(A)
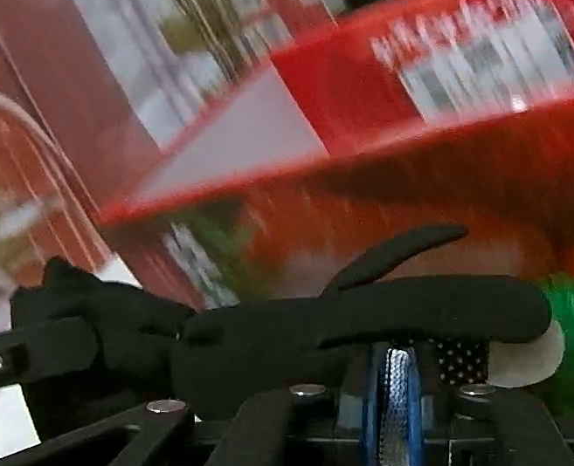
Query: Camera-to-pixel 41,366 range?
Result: ~0.208 metres
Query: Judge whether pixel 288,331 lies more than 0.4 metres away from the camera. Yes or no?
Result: no
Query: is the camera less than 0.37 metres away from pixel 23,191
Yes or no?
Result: no
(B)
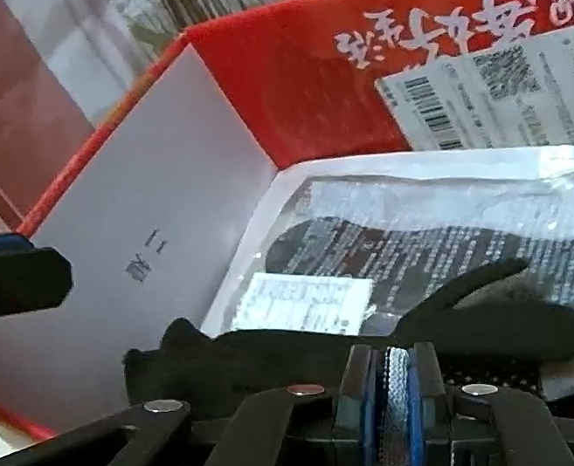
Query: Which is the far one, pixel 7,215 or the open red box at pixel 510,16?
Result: pixel 7,215
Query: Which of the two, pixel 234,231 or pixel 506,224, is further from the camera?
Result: pixel 234,231
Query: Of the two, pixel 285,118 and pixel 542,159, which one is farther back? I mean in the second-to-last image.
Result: pixel 285,118
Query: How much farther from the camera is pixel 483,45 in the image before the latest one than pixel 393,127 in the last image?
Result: 0.097 metres
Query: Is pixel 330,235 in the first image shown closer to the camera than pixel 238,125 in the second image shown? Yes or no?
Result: yes
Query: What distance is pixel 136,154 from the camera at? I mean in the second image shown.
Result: ~0.314 metres
